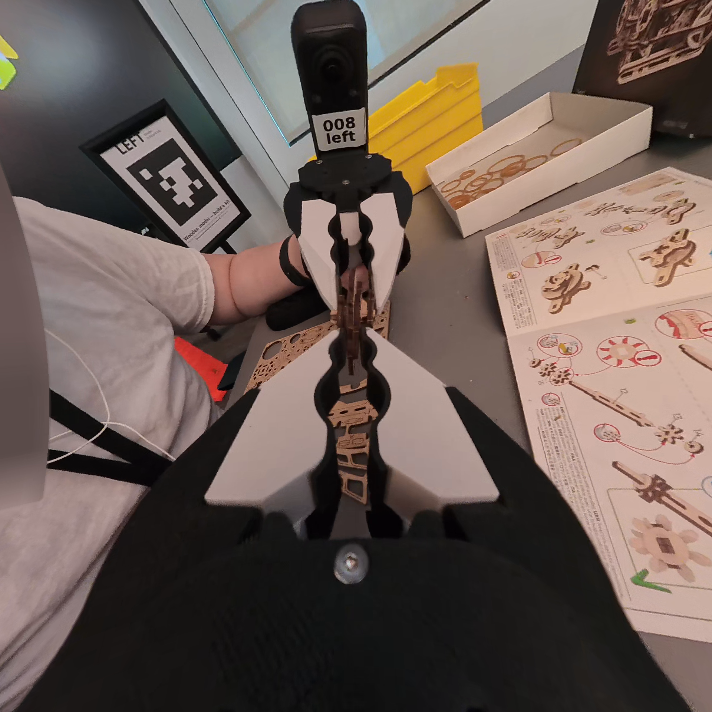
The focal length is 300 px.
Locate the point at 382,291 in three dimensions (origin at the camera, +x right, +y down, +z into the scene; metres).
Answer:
(0.016, -0.037, 0.173)

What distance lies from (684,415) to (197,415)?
410mm

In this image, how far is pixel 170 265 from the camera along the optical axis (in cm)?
38.5

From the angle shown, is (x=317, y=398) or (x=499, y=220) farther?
(x=499, y=220)

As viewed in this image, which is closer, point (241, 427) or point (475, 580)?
point (475, 580)

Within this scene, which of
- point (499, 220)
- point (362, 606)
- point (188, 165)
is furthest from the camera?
point (188, 165)

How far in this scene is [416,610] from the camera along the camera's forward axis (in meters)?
0.045

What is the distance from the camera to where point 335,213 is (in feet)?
0.676

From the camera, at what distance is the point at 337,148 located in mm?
243

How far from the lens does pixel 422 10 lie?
201.6cm

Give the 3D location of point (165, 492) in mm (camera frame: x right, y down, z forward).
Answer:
(-42, 30, 65)

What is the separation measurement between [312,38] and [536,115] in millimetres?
366

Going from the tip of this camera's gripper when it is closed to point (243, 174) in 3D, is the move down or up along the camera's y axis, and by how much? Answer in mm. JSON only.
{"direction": "up", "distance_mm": 1498}

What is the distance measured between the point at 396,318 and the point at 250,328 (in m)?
2.169

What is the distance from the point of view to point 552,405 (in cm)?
17.0

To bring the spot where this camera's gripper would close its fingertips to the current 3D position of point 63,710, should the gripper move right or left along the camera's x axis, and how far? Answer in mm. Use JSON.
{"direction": "left", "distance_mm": 35}

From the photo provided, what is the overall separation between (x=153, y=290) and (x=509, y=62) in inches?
118.15

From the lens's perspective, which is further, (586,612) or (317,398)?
(317,398)

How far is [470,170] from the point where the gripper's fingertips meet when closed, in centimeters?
40.4

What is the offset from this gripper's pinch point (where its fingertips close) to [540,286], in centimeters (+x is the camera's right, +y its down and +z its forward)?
(13.2, -3.6, 5.8)

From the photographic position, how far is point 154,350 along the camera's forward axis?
0.332 metres

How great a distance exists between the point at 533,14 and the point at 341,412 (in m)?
3.133

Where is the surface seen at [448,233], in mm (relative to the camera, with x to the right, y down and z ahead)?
(109, -144, 351)

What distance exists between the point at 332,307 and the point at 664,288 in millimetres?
195

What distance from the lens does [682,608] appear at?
0.344 feet

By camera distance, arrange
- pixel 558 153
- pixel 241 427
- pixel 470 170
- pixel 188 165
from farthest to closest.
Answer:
1. pixel 188 165
2. pixel 470 170
3. pixel 558 153
4. pixel 241 427

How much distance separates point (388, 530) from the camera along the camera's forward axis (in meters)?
0.172
